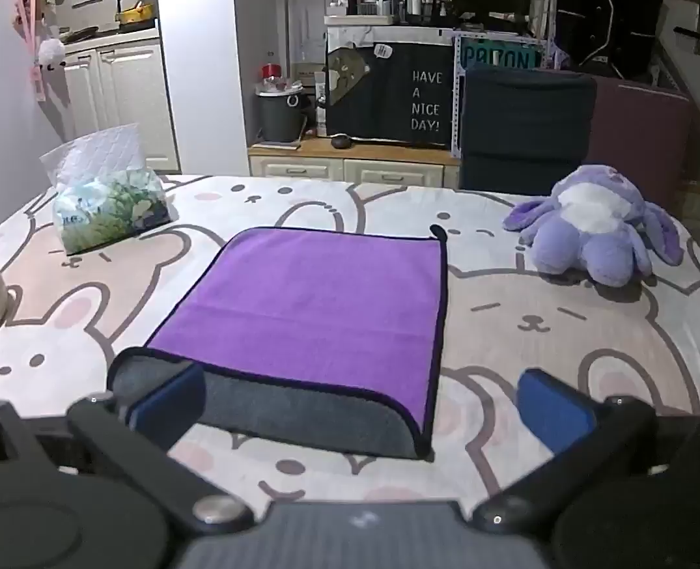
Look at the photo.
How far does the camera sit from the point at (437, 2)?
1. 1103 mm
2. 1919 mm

2.

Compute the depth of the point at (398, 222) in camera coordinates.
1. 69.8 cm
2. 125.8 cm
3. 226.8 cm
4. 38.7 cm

1.

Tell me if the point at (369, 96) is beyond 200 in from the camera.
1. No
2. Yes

1.

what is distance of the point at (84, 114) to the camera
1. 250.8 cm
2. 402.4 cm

1.

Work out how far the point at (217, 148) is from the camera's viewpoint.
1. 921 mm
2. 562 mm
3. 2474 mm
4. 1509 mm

3.

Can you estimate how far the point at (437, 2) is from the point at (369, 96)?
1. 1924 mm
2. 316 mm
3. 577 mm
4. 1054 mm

3.

